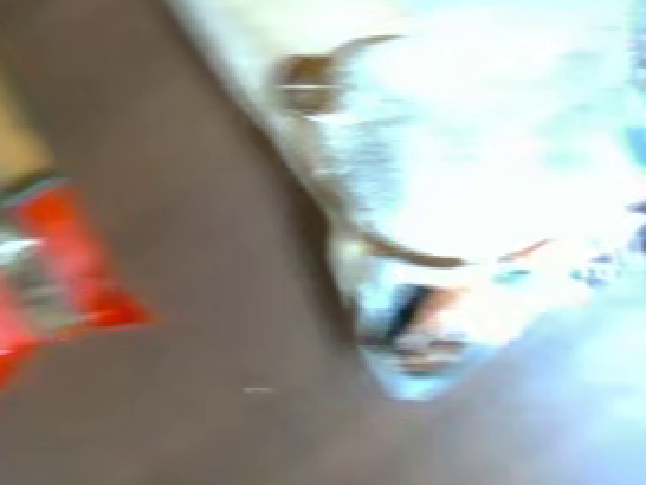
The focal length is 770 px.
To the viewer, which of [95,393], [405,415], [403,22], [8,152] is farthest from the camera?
[405,415]

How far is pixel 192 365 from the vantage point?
0.299 meters

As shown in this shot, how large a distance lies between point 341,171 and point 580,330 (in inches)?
4.84

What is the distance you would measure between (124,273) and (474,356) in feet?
0.469

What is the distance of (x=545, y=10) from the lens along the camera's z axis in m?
0.281

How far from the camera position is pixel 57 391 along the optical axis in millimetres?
291

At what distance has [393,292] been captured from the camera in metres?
0.285

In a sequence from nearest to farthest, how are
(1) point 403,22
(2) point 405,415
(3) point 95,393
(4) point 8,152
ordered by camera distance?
(4) point 8,152 < (1) point 403,22 < (3) point 95,393 < (2) point 405,415

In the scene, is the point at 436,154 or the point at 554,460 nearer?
the point at 436,154

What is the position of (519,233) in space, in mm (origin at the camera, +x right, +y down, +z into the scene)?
(68, -3, 289)

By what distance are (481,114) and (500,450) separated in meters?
0.141

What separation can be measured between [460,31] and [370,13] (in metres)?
0.032

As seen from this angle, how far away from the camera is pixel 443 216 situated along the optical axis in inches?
11.03

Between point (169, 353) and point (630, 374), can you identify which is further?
point (630, 374)

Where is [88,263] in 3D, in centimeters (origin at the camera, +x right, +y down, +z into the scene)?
(-8.3, 0.8, 26.4)

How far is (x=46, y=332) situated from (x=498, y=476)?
0.197 meters

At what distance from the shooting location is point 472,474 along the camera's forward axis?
331 mm

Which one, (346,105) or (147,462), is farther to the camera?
(147,462)

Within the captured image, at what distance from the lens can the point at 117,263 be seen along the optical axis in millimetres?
285

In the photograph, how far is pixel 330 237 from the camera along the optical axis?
0.977ft

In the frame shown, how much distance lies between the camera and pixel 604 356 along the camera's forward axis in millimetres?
330

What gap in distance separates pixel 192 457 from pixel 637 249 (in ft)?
0.620

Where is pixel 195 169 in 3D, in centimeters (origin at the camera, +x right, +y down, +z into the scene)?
(-4.8, -2.7, 28.3)
